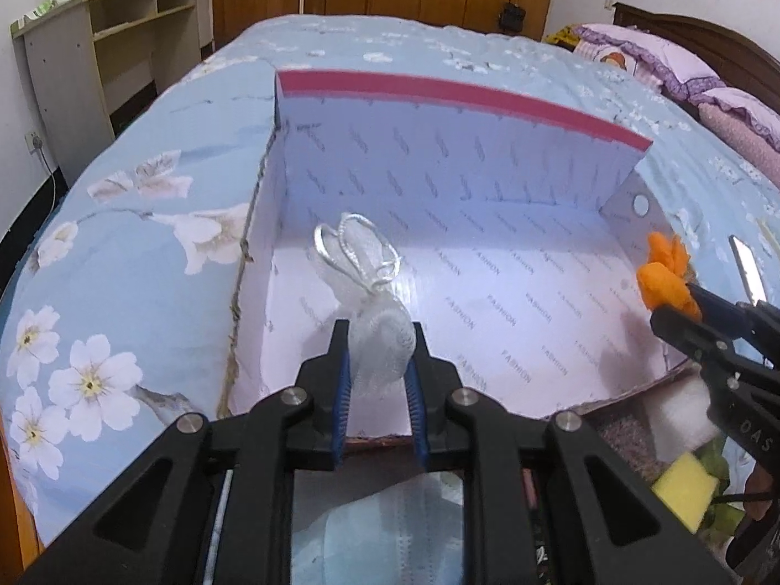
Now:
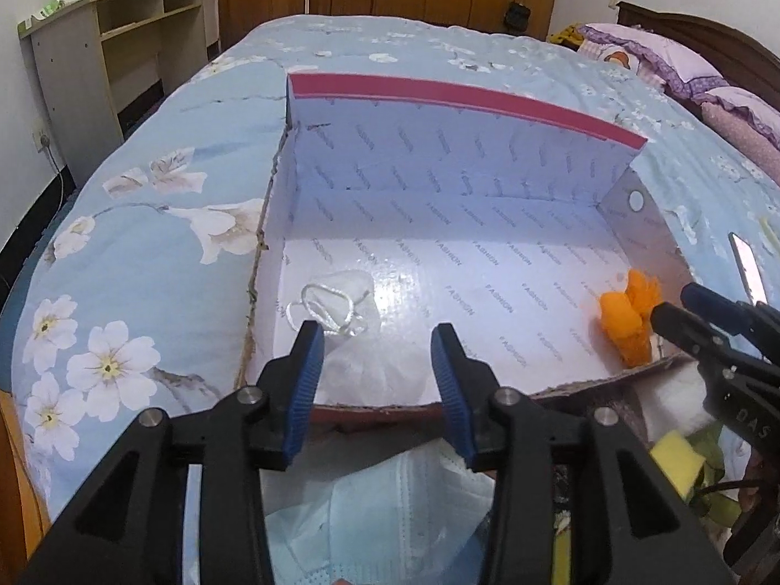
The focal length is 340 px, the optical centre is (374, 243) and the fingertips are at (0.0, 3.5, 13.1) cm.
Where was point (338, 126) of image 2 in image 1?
[329, 127]
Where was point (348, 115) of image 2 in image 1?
[340, 115]
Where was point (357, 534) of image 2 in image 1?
[353, 566]
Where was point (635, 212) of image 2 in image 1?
[640, 217]
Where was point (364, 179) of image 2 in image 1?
[357, 184]
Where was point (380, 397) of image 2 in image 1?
[376, 425]
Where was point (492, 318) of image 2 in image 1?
[494, 331]
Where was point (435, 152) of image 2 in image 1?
[433, 155]
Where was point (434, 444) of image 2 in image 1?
[434, 474]
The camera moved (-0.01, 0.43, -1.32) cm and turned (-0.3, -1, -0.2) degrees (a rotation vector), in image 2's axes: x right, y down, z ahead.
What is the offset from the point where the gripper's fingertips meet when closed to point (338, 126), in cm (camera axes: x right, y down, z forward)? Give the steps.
In image 1: (329, 127)
Lens distortion: small
Without the rotation = (329, 127) rotated by (0.3, 1, 0.2) degrees = (335, 125)
Parallax in x = 335 - 338 = -3 px, too small to triangulate
Depth: about 20.5 cm
Right of the camera: about -2.3 cm
Down from the camera: about -7.4 cm
From the fingertips = (right, down, depth) - fingertips = (-2.3, -7.4, 20.5) - (0.0, 3.5, 13.1) = (-2.3, -10.9, 7.4) cm
Would the fingertips close on that exact spot? no
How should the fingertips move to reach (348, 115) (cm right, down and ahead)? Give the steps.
In image 1: (340, 115)
Lens distortion: small
Without the rotation = (340, 115) rotated by (0.3, 1, 0.2) degrees = (346, 113)
Parallax in x = 346 - 348 = -2 px, too small to triangulate
Depth: about 19.9 cm
Right of the camera: about -1.6 cm
Down from the camera: about -7.9 cm
From the fingertips = (right, down, depth) - fingertips = (-1.6, -7.9, 19.9) - (0.0, 3.5, 13.1) = (-1.6, -11.4, 6.8) cm
Would the fingertips close on that exact spot? no
